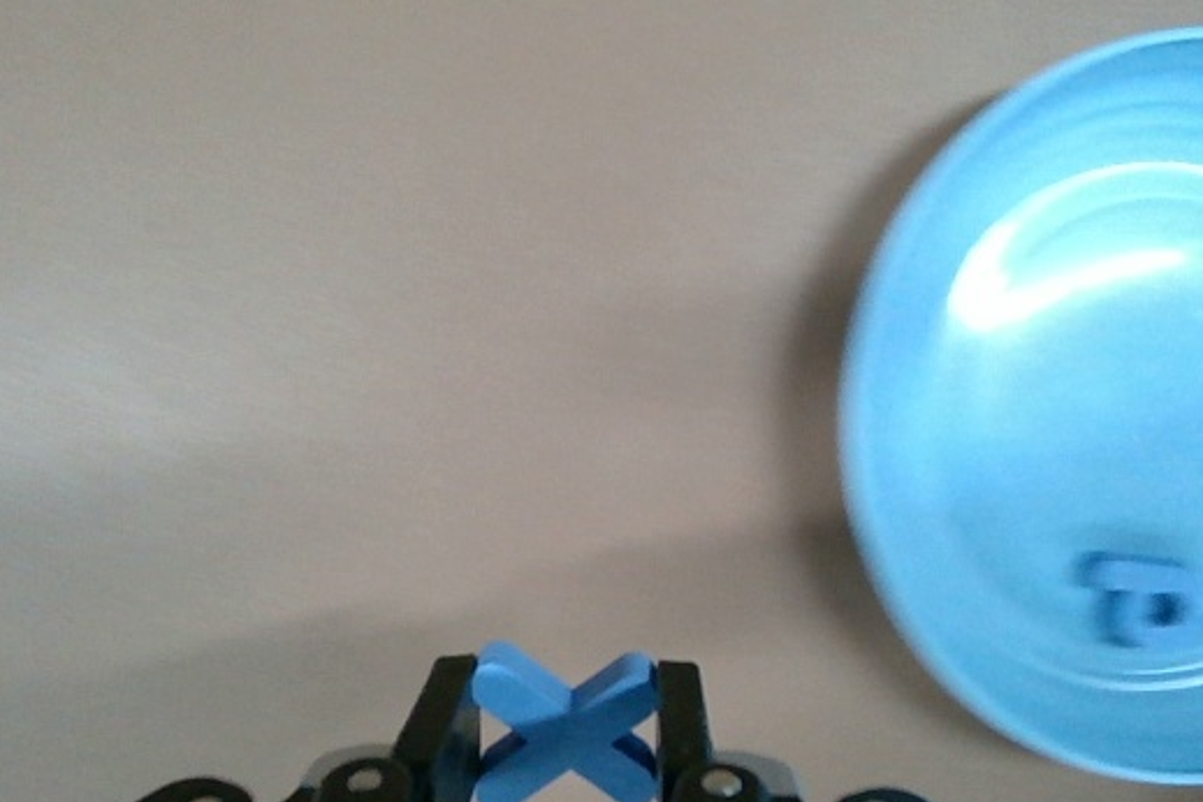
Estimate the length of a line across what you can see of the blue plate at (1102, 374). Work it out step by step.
Real span ≈ 18.9 cm
Edge pixels: (1097, 49), (1097, 768)
Span in pixels = 768 − 49 = 719 px
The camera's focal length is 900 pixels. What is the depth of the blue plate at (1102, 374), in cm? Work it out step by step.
Distance from the camera = focal length × real span / span in pixels = 900 × 18.9 / 719 = 23.7 cm
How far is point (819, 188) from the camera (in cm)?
24.8
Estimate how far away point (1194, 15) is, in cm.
25.4
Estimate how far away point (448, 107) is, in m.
0.240
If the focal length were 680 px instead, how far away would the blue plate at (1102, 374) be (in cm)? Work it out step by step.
Distance from the camera = focal length × real span / span in pixels = 680 × 18.9 / 719 = 17.9 cm
